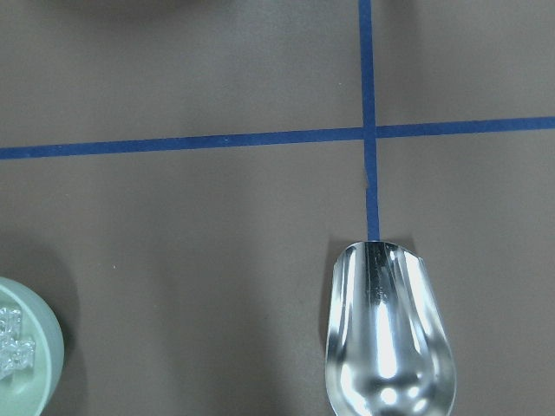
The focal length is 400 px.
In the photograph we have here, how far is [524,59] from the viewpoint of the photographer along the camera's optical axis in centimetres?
32.4

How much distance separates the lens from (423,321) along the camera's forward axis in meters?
0.32

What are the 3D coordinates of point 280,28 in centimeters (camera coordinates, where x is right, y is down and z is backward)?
(0.2, -14.7, -32.9)

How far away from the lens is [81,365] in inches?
13.69

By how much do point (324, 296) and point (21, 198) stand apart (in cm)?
27.3

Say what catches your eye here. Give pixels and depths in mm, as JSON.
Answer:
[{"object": "metal scoop", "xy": [390, 338], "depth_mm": 313}]

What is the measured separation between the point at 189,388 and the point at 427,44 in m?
0.35

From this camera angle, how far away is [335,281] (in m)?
0.33

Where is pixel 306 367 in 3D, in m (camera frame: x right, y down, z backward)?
(0.024, 0.136, -0.340)

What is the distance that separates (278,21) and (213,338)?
0.27 metres

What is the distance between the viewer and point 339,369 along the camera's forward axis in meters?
0.32

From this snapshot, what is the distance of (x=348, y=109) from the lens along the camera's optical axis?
330mm

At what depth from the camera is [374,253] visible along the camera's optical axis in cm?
32.5

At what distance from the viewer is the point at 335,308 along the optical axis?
32.4cm

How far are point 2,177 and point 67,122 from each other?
0.244 ft
